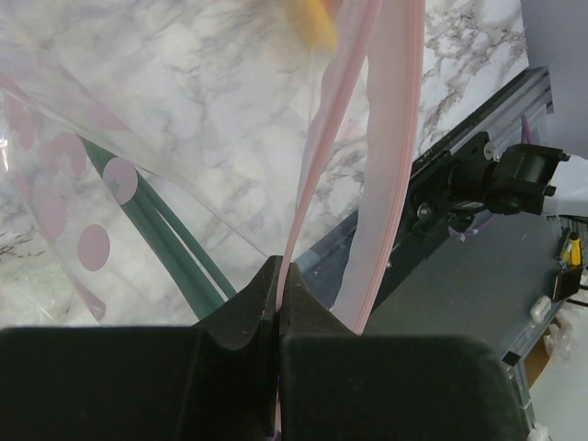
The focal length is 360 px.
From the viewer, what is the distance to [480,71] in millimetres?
568

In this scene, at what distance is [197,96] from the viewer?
0.341 meters

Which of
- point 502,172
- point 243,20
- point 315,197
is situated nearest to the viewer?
point 243,20

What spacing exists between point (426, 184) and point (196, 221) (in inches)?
13.55

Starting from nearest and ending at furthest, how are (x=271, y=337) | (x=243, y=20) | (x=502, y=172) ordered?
(x=271, y=337) < (x=243, y=20) < (x=502, y=172)

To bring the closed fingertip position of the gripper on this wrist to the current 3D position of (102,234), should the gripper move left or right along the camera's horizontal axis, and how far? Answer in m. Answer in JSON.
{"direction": "left", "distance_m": 0.167}

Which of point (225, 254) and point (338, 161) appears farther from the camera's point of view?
point (338, 161)

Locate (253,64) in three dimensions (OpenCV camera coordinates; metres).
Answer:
(-0.044, -0.163, 0.365)

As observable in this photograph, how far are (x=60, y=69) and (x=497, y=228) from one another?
27.51 inches

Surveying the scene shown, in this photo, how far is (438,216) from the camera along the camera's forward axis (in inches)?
22.13

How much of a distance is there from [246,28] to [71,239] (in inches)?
10.12

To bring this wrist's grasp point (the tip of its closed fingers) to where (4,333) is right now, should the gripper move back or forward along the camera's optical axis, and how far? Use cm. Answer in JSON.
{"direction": "back", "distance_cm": 11.6}

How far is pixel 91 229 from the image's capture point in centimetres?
31.4

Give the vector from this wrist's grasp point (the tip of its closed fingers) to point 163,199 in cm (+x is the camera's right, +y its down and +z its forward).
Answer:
(-11.9, -4.3, 19.1)

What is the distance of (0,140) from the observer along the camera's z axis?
0.890 ft

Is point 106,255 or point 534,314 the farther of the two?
point 534,314

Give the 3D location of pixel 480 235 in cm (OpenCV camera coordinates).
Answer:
(33.0, 1.9, 64.3)

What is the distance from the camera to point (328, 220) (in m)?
0.453

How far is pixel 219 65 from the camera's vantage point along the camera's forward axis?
0.347 meters

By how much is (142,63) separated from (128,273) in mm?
189

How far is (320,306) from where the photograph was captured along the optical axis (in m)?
0.094

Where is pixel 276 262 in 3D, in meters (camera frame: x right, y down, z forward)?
(-0.008, 0.014, 0.139)

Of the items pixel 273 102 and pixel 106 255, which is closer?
pixel 106 255

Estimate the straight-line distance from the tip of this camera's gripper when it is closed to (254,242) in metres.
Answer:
0.257

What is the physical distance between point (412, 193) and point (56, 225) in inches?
17.09

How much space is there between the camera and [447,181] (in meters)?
0.553

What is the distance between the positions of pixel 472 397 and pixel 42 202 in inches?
13.61
